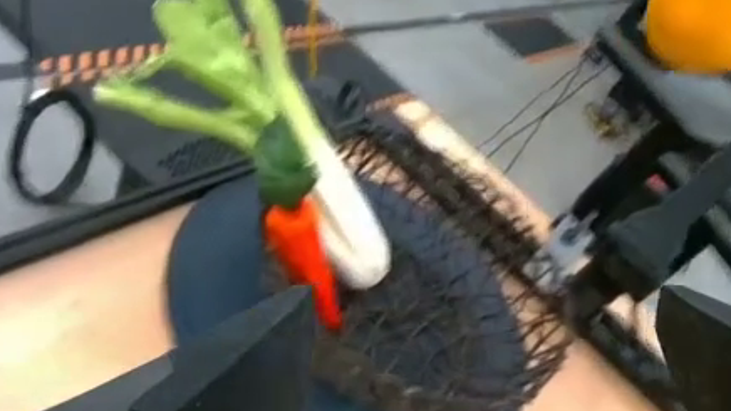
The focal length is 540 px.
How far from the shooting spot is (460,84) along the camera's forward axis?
304.5cm

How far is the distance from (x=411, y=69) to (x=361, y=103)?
164.8cm

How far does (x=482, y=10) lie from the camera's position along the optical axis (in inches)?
158.20

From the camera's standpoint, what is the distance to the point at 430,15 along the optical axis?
353.1 centimetres

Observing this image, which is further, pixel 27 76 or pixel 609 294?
pixel 27 76

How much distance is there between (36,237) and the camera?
0.440m

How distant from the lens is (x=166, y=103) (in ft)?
1.218

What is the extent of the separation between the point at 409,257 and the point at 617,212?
2.625 feet

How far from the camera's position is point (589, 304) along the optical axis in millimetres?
642

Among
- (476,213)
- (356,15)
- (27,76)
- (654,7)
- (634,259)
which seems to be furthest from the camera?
(356,15)

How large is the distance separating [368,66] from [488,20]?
5.416 feet

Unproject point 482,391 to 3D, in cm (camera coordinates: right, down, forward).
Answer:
(11.0, 17.5, 49.6)

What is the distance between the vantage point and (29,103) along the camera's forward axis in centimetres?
133.7

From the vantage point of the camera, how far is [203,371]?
0.239 feet

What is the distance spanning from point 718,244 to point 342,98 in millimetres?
891

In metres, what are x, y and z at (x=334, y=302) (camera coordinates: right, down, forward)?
(-0.026, 0.085, 0.479)

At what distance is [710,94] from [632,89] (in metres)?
0.194

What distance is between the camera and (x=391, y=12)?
129.54 inches

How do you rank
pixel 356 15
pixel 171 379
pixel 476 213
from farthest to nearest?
pixel 356 15 → pixel 476 213 → pixel 171 379

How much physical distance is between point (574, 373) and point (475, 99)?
8.317 feet

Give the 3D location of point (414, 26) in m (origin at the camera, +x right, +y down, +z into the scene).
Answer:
(0.308, -1.090, 3.310)

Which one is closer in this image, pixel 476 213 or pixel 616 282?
pixel 616 282

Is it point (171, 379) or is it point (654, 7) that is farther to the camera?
point (654, 7)
